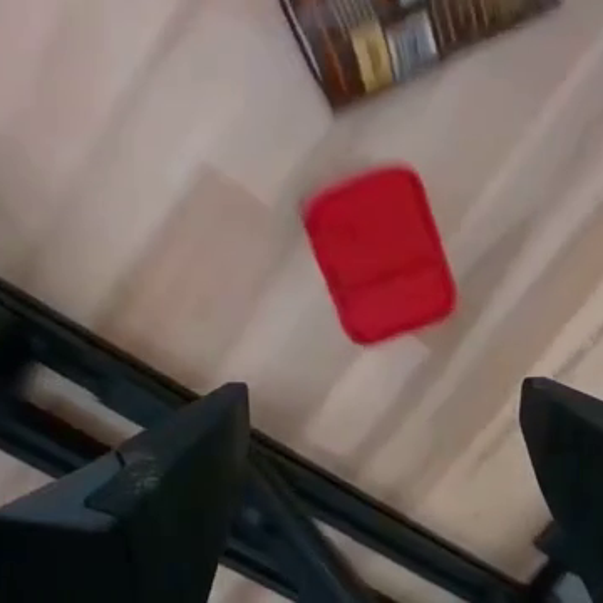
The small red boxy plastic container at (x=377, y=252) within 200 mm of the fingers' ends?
yes
